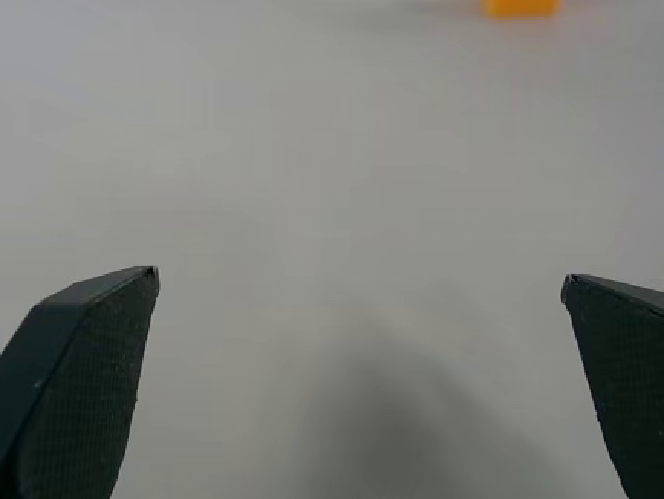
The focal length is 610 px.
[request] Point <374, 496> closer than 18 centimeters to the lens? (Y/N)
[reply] Y
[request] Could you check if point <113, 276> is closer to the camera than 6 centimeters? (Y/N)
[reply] N
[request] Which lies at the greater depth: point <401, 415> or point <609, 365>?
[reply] point <401, 415>
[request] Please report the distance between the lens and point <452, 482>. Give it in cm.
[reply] ~11.5 centimeters
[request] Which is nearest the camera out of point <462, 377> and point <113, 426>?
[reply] point <113, 426>
